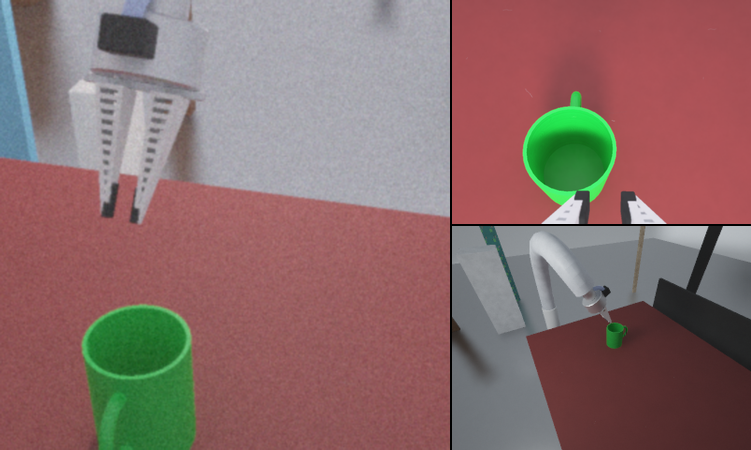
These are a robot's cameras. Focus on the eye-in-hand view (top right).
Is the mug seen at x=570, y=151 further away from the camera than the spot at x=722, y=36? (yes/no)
no
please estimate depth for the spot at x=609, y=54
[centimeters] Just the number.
36.7
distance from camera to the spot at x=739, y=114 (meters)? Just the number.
0.332
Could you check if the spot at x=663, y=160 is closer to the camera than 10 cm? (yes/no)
no
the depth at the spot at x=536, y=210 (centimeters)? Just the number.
25.5
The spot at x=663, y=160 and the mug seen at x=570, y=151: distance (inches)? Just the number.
4.7
